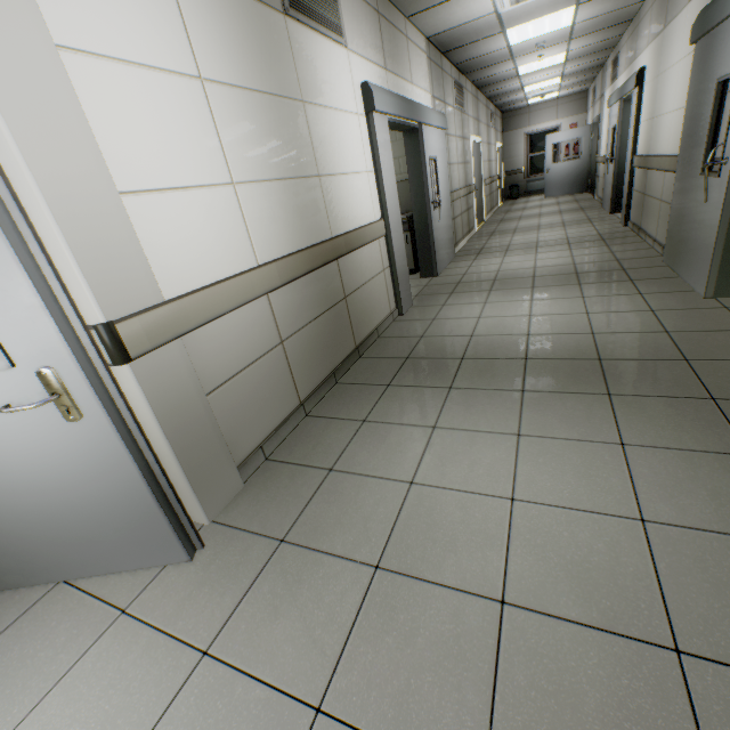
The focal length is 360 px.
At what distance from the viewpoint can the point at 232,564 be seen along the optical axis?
1.70m

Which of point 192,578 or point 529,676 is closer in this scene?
point 529,676

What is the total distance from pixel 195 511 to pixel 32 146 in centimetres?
169

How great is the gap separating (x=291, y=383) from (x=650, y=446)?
2.15 metres

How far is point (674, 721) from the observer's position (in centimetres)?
98

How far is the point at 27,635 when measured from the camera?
1.57m

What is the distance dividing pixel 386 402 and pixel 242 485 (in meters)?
1.14

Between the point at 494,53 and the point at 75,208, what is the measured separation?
27.0 ft

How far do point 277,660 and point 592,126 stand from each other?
15632 millimetres

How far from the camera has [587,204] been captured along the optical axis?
10.1 meters

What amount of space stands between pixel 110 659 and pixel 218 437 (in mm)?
965

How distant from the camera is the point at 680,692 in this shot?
103cm

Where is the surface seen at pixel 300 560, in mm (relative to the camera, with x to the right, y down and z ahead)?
(-291, 882, 1646)

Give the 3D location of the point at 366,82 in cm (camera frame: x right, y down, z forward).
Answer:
(2, -268, 346)

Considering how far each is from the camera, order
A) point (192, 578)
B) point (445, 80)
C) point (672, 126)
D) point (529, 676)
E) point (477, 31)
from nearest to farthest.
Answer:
point (529, 676) → point (192, 578) → point (672, 126) → point (477, 31) → point (445, 80)

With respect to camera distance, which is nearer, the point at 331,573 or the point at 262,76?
the point at 331,573

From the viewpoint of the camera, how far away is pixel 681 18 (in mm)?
4180

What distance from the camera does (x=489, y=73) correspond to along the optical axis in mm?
8148

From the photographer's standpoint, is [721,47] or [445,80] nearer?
[721,47]

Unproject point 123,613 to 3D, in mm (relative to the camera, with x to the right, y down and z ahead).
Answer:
(-1042, 1072, 1577)

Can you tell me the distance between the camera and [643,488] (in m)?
1.65

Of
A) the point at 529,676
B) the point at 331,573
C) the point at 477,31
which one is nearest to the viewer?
the point at 529,676

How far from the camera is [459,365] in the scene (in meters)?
3.04
